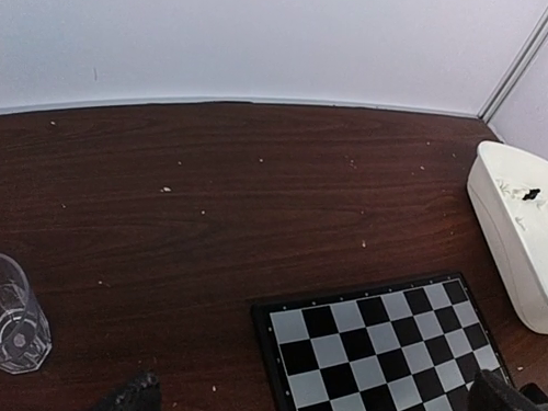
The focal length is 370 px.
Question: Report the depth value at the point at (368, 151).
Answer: ~578 mm

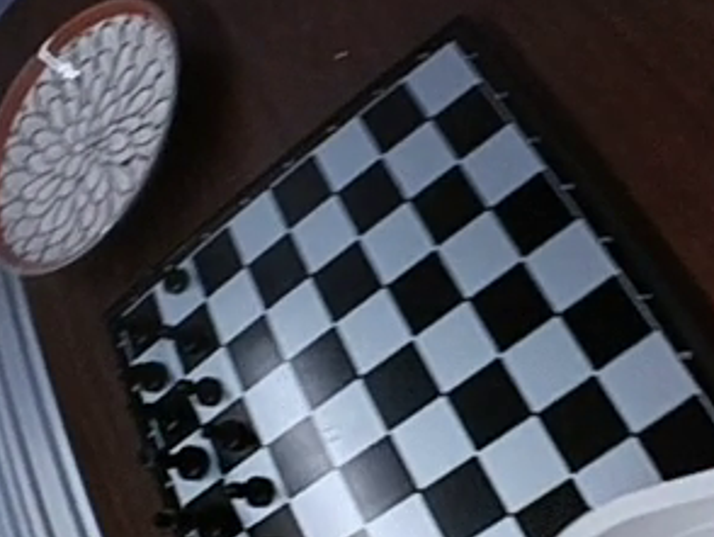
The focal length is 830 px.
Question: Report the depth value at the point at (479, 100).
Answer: ~401 mm

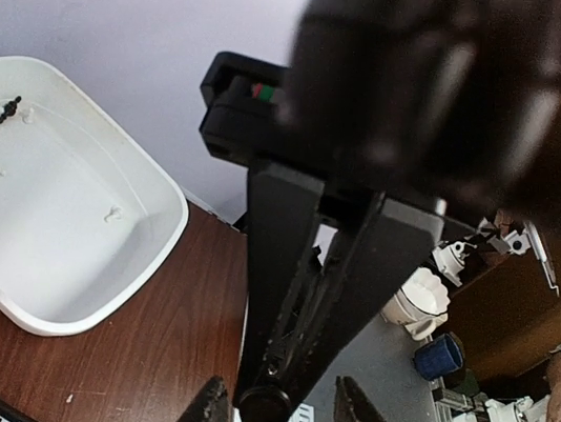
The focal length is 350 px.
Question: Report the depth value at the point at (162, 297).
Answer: ~415 mm

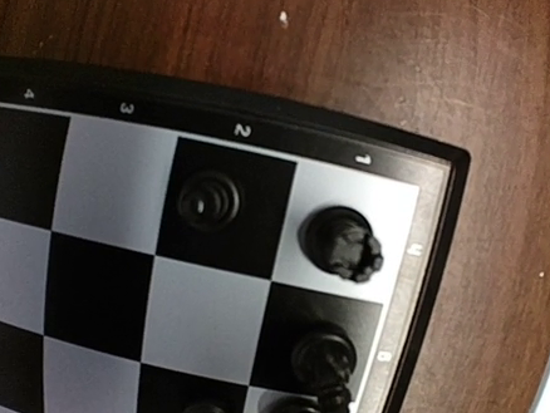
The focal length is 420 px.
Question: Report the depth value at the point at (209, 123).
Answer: ~105 mm

